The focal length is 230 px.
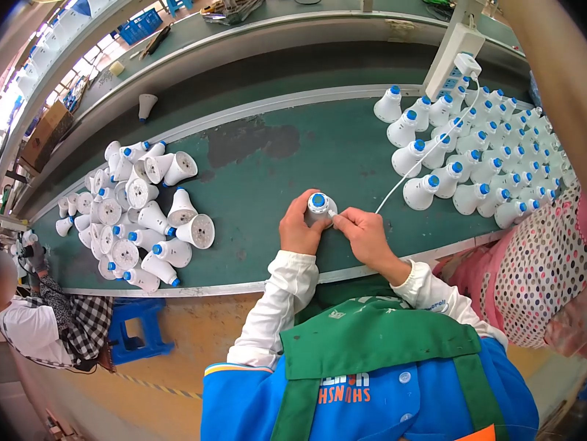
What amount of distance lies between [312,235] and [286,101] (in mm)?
332

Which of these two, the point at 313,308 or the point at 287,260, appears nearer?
the point at 287,260

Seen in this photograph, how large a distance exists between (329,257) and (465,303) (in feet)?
0.865

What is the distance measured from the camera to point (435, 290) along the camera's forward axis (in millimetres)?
292

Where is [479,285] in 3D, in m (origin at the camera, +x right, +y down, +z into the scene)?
(0.390, 0.133, 0.335)

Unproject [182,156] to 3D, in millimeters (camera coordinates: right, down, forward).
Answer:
(-253, -147, 455)

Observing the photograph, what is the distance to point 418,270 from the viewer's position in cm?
29.7

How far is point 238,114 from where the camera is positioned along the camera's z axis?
48.9cm

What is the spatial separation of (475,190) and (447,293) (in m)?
0.207

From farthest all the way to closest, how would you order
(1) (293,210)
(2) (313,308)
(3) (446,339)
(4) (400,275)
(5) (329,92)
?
(5) (329,92) → (2) (313,308) → (1) (293,210) → (4) (400,275) → (3) (446,339)

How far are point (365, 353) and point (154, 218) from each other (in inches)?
18.16

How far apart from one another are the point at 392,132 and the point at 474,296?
39.8 cm

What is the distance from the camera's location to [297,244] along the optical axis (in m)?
0.341

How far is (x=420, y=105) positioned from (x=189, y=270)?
1.961 feet

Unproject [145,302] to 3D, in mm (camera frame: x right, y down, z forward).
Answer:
(-839, 455, 1010)

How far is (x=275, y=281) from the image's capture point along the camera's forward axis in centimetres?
33.8

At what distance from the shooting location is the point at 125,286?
42.4 centimetres

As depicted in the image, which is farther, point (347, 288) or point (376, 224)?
point (347, 288)

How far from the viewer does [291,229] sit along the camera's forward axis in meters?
0.347

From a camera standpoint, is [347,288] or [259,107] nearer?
[347,288]

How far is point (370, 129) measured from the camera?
0.440 metres

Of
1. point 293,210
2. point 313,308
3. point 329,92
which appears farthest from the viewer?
point 329,92

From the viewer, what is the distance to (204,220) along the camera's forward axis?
42.3 centimetres
